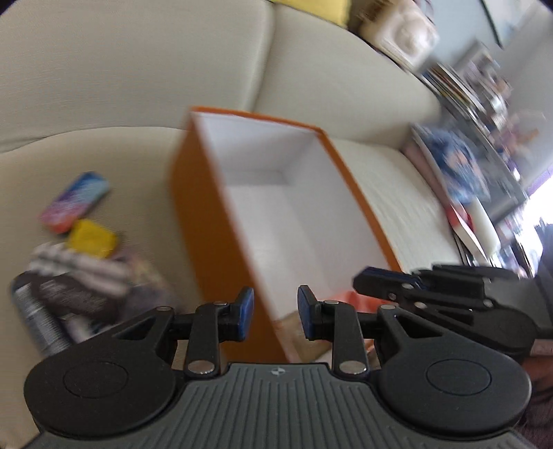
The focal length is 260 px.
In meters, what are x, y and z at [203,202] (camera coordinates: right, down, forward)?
(-0.075, -0.029, 0.233)

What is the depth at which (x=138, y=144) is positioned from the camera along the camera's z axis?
0.331 metres

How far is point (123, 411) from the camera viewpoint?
38 mm

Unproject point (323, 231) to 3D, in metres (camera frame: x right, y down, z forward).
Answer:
(0.059, -0.003, 0.385)

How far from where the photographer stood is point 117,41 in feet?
0.825

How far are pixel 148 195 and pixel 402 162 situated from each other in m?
0.773

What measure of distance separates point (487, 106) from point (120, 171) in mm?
1659

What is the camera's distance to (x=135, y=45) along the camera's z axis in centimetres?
27.4

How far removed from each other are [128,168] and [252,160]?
0.598ft

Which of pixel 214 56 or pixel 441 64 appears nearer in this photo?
pixel 214 56

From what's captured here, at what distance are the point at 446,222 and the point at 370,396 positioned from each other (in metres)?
0.825

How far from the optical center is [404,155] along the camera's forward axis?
2.810 feet

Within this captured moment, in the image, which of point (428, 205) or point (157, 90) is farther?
point (428, 205)

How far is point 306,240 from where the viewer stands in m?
0.378

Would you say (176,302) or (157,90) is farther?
(157,90)

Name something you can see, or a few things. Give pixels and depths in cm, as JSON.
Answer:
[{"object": "dark-labelled package", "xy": [72, 297], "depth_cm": 16.5}]

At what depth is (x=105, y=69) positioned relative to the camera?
26.9 cm

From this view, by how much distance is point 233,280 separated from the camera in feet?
0.681
